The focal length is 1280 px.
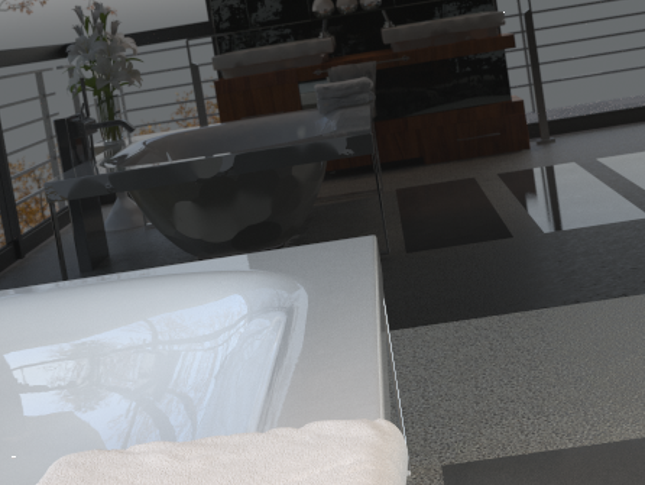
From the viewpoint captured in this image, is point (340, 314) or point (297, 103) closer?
point (340, 314)

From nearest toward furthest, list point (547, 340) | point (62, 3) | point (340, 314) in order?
point (340, 314), point (547, 340), point (62, 3)

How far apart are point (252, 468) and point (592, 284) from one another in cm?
303

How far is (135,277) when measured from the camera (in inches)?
105

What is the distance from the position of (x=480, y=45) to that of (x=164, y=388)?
5.67 ft

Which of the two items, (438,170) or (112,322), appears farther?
(438,170)

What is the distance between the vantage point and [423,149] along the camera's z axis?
386 centimetres

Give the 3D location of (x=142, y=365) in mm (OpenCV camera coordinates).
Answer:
(-356, 241, 2556)

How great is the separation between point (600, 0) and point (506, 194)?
641mm

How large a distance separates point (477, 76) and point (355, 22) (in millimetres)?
402

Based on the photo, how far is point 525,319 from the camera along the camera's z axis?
12.6ft

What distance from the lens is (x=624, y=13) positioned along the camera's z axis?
12.4 feet

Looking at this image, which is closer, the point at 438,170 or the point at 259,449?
the point at 259,449

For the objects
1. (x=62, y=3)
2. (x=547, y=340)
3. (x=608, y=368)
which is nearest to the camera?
(x=608, y=368)

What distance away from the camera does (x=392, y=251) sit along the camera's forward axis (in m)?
3.92

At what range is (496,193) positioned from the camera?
3880 millimetres

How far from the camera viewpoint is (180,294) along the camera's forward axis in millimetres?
2560

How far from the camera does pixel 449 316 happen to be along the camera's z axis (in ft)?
13.0

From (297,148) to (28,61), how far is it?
33.8 inches

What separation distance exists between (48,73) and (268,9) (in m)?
0.70

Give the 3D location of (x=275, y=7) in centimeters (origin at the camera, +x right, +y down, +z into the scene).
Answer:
(-14, -70, 380)

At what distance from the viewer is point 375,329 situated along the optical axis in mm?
1920

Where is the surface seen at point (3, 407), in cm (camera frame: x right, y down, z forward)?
(-64, 33, 258)
